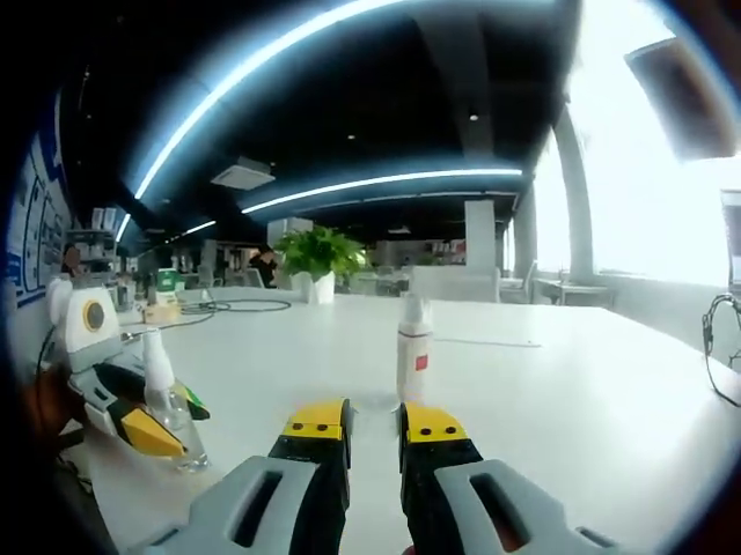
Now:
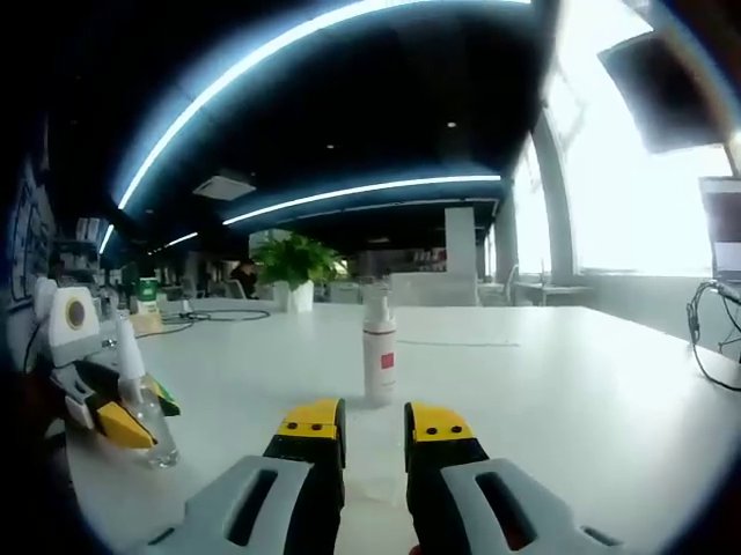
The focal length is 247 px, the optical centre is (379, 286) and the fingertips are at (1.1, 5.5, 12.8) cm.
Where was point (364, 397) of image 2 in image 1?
[395, 396]
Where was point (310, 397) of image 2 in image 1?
[331, 394]
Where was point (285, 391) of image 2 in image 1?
[312, 389]
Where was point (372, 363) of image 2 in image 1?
[406, 364]
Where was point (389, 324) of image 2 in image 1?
[425, 326]
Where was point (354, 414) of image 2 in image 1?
[382, 413]
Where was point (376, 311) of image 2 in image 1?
[413, 313]
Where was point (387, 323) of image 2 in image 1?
[423, 325]
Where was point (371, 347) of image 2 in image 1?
[405, 348]
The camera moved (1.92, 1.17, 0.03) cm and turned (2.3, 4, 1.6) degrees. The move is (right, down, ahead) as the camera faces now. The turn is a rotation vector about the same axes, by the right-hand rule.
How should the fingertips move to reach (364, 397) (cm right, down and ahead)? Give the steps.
Same point in image 1: (395, 396)
Lens distortion: too large to triangulate
Estimated depth ≈ 26.6 cm
Right of the camera ≈ -1.8 cm
Down from the camera ≈ 12.9 cm
Offset = (right, down, depth) − fingertips = (-1.8, 12.9, 26.6) − (1.1, 5.5, 12.8) = (-2.9, 7.4, 13.8) cm
Between the fingers? no
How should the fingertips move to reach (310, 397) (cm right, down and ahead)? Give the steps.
Same point in image 1: (331, 394)
Lens distortion: too large to triangulate
Estimated depth ≈ 26.2 cm
Right of the camera ≈ -8.1 cm
Down from the camera ≈ 13.1 cm
Offset = (right, down, depth) − fingertips = (-8.1, 13.1, 26.2) − (1.1, 5.5, 12.8) = (-9.2, 7.6, 13.4) cm
Between the fingers? no
